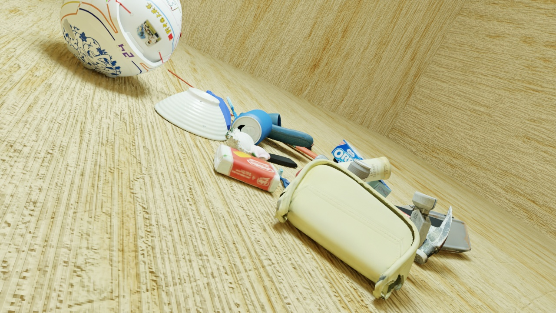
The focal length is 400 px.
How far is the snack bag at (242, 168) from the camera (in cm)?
71.8
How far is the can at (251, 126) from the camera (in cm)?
96.2
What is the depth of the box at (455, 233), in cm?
91.4
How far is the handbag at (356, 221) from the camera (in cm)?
62.0
